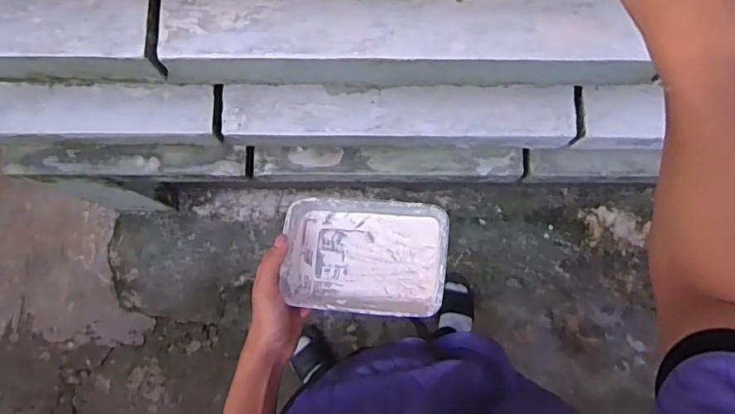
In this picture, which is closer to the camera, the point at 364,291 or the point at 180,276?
the point at 364,291

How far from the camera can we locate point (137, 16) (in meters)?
0.608

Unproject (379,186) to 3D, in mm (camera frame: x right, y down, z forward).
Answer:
(37, -63, 1597)

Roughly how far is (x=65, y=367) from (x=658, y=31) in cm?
172.5

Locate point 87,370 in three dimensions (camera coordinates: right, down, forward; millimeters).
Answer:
(-834, 487, 1530)

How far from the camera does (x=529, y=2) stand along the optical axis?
2.012ft

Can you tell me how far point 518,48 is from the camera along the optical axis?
60.1 centimetres

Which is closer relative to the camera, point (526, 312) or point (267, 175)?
point (267, 175)

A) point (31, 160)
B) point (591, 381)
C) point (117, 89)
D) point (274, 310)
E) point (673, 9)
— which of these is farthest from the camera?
point (591, 381)

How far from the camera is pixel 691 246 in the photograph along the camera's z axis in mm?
383

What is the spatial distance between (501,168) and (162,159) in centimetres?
75.2

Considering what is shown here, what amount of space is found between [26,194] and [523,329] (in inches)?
63.89

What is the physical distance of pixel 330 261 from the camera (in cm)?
56.6

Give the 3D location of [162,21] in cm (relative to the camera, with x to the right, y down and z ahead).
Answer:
(-24.2, -21.9, 60.8)

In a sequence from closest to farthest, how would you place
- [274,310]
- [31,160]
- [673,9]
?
[673,9], [274,310], [31,160]

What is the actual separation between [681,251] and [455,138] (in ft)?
1.753

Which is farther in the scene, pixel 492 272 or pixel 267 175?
pixel 492 272

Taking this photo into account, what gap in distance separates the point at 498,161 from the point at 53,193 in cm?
135.3

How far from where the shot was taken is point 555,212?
5.352 feet

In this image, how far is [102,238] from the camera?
5.307 feet

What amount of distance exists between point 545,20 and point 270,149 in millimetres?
693

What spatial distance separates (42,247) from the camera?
1.607m

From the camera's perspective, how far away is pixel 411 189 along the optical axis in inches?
63.83
